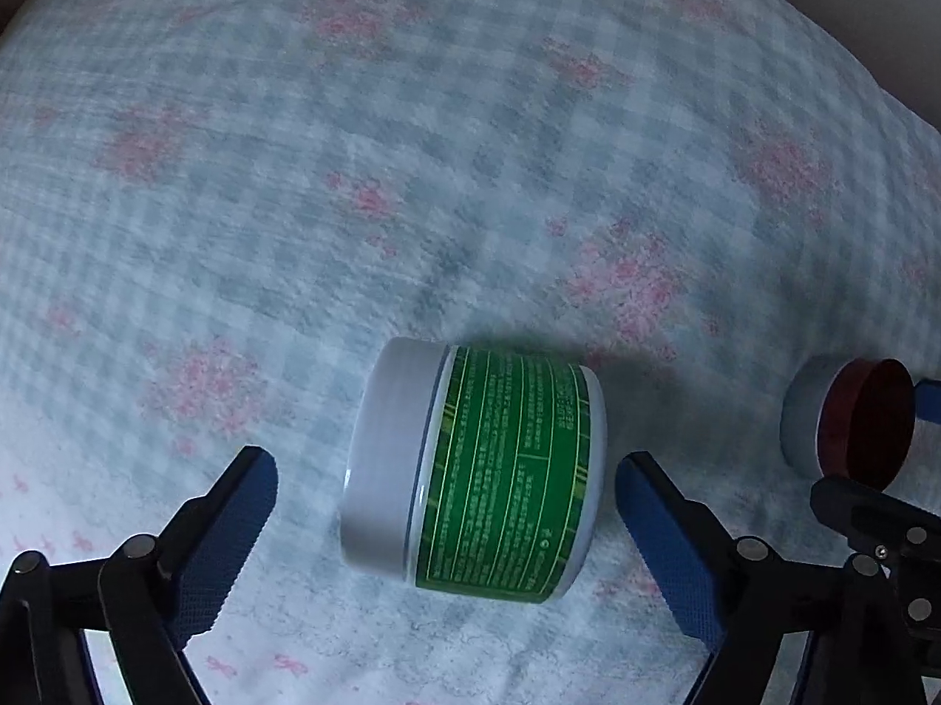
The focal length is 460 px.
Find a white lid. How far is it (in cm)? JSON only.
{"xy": [388, 440], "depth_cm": 9.4}
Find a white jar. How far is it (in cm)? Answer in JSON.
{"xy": [474, 473], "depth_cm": 9.2}
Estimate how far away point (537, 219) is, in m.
0.148
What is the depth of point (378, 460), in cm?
9.3
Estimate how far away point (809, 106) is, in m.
0.145
